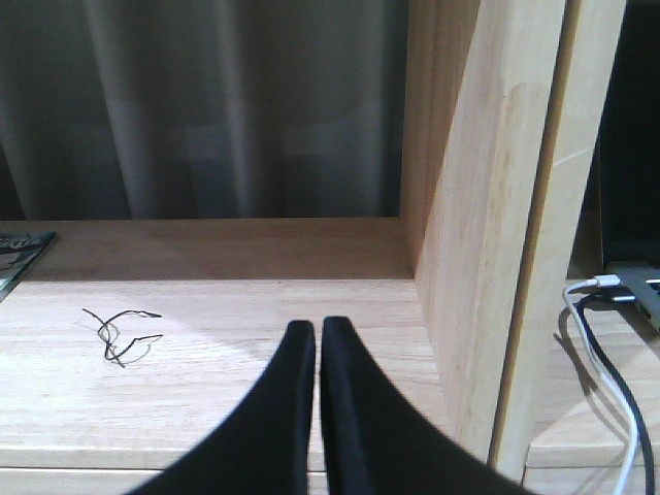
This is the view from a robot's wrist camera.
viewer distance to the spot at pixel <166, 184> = 0.621 m
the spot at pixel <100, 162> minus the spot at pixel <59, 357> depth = 0.262 m
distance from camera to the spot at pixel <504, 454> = 0.287 m
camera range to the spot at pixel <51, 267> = 0.461 m
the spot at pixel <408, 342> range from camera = 0.352 m
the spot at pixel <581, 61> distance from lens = 0.191 m
